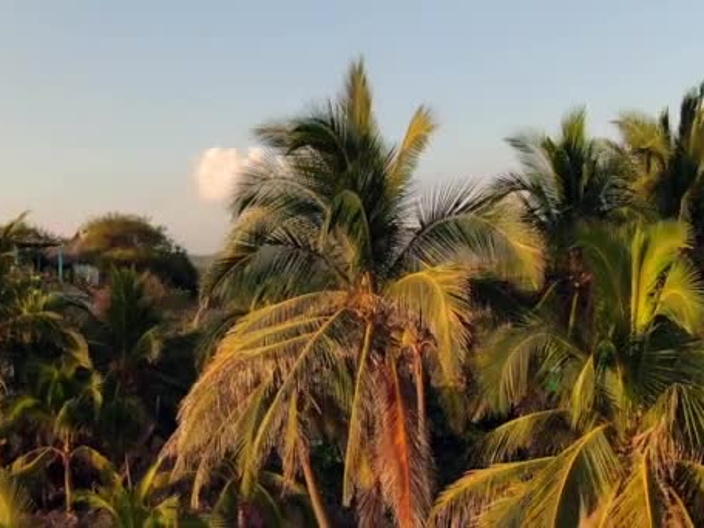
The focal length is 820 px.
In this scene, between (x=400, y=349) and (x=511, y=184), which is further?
(x=511, y=184)

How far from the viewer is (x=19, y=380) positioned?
1952cm

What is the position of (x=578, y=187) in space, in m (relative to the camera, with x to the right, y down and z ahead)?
(4.25, -1.44, 15.61)

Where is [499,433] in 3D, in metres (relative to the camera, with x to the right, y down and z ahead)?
(1.97, 2.26, 11.02)

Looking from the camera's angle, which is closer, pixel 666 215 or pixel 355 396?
pixel 355 396

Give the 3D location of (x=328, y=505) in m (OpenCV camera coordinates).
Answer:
(-0.60, 6.05, 20.42)

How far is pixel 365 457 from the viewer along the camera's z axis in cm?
1269

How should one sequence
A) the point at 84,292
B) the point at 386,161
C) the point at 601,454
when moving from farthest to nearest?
the point at 84,292
the point at 386,161
the point at 601,454

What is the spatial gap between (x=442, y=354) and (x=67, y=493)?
12889 mm

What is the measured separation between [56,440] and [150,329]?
3497 millimetres

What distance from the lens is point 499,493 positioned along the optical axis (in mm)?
10753

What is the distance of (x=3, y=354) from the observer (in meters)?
19.4

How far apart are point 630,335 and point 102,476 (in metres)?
13.1

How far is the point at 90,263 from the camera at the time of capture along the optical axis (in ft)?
131

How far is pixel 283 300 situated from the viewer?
11707mm

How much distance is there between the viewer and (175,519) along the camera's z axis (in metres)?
11.6

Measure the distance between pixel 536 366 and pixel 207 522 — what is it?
590cm

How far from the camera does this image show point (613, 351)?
9.52 m

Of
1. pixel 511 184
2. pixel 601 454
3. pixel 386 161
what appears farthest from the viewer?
pixel 511 184

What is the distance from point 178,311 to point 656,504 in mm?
20237

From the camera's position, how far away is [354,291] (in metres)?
11.4

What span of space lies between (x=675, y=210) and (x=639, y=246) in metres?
6.62

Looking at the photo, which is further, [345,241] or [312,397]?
[312,397]
